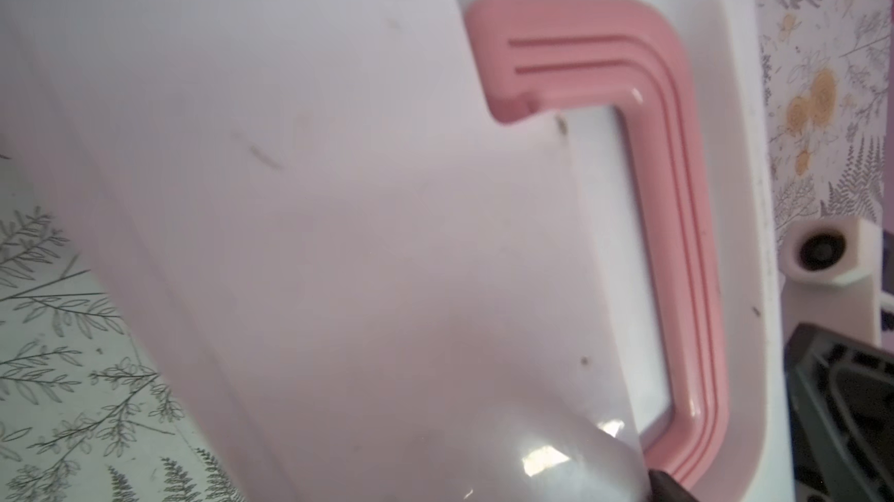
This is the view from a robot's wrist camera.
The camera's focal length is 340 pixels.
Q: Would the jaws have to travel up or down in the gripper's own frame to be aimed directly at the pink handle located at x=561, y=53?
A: Up.
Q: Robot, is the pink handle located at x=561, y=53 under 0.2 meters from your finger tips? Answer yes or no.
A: Yes.
